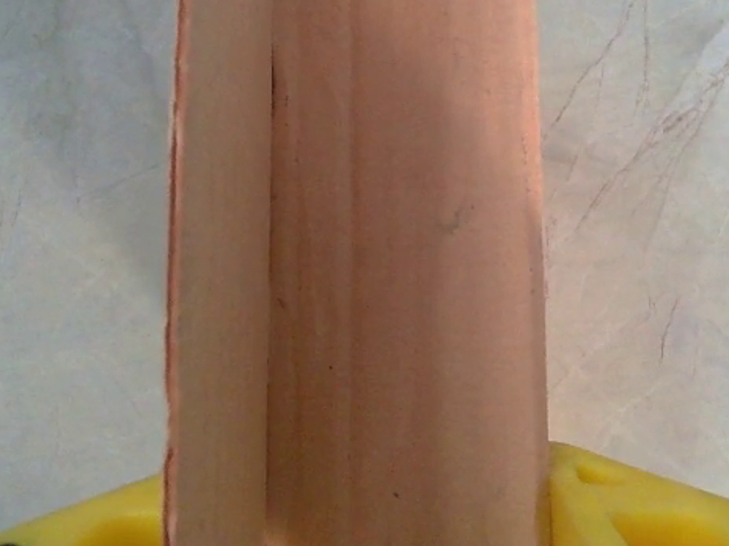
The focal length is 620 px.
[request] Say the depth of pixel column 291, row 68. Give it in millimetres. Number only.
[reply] 86
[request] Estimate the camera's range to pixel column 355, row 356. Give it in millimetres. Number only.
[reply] 80
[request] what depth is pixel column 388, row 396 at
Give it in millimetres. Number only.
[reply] 79
